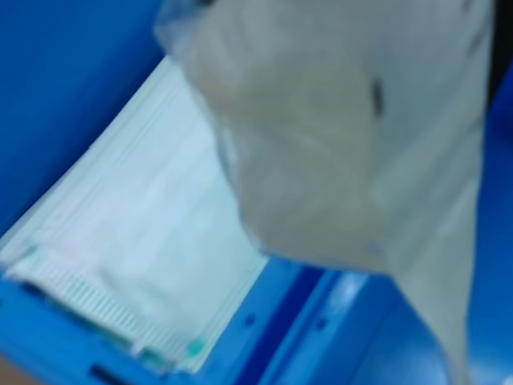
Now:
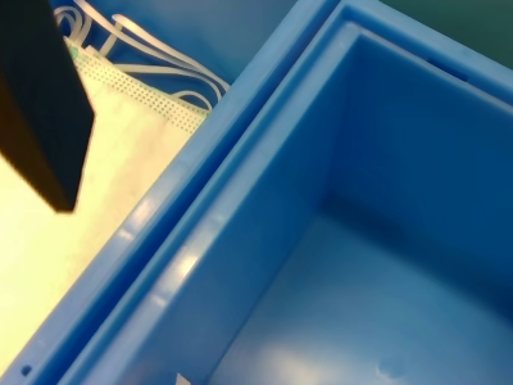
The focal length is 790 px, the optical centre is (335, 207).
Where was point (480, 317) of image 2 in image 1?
out of view
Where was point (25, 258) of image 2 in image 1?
[214, 188]
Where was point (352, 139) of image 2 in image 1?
out of view
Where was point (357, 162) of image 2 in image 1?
out of view
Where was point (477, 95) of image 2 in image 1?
out of view
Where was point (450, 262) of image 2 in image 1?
out of view
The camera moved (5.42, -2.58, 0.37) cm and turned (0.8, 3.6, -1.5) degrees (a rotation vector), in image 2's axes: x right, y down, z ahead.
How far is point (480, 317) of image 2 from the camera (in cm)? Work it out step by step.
In image 1: out of view, so can't triangulate
Estimated depth: about 33.5 cm
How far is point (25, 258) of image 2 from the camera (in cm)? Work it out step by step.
In image 1: (214, 188)
Lens distortion: small
Corrected for the turn = (214, 188) rotated by (-0.8, -3.6, 1.5) degrees = (163, 195)
Shift in x = 163 - 25 = 138 px
Pixels from centre = 163 - 335 = -172 px
Depth = (focal length * move right - pixels from centre * move ahead) / shift = (790 * 5.42 - (-172) * 0.37) / 138 = (4281.8 - (-63.64)) / 138 = 4345.44 / 138 = 31.5 cm
